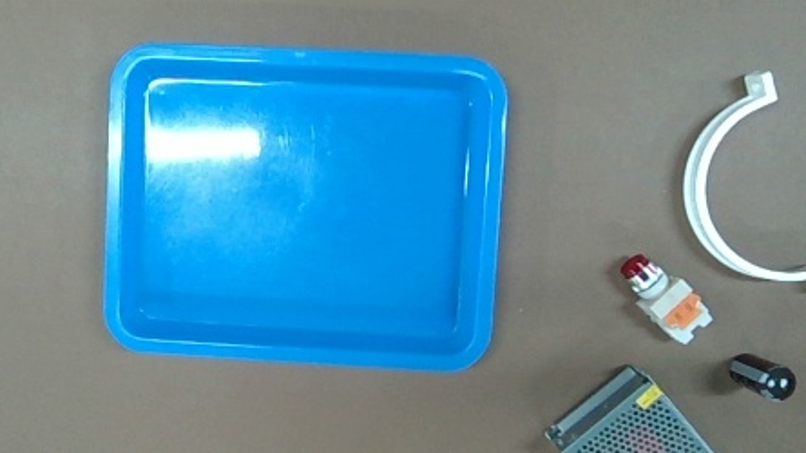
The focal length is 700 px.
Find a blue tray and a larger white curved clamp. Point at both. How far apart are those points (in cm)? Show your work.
Blue tray: at (303, 196), depth ≈ 62.2 cm
Larger white curved clamp: at (758, 84), depth ≈ 58.5 cm
Difference across the image ≈ 39.3 cm
Depth difference = 62.2 - 58.5 = 3.7 cm
Total distance = sqrt(difference across the image^2 + depth difference^2) = sqrt(39.3^2 + 3.7^2) = 39.5 cm
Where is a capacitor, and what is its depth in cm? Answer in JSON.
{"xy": [770, 379], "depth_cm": 57.0}
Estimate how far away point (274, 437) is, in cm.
64.1
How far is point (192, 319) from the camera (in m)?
0.634
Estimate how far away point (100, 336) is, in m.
0.640
